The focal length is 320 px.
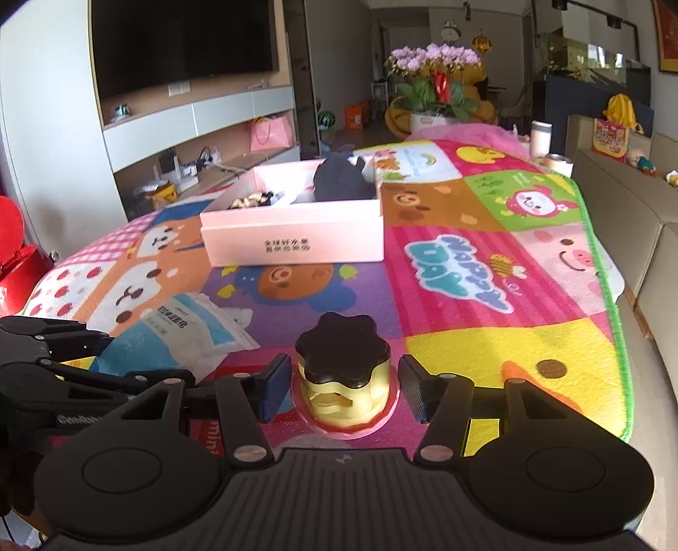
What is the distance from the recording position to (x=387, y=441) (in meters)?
0.168

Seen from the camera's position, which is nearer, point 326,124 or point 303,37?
point 303,37

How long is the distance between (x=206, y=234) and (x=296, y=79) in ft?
8.044

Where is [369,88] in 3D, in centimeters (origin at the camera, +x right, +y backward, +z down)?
(42.7, -450.1, -326.6)

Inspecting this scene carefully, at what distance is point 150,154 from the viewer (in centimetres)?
115.2

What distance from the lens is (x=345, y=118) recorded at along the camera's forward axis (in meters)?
3.834

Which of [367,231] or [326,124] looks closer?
[367,231]

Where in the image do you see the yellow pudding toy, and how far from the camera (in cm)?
(344, 377), 10.6 cm

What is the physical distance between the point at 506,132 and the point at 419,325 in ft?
2.538

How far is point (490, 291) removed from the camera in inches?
11.09

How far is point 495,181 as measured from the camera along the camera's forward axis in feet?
1.643

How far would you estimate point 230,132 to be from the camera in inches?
76.18

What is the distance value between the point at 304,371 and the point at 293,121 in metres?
2.466

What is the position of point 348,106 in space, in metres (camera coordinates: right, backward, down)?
(0.059, -3.874, -2.471)

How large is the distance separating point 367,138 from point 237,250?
333.8cm

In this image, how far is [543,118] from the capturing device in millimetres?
1609

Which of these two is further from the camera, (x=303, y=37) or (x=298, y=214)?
(x=303, y=37)

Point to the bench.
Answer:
(564, 348)

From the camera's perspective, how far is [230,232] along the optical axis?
31.8 centimetres
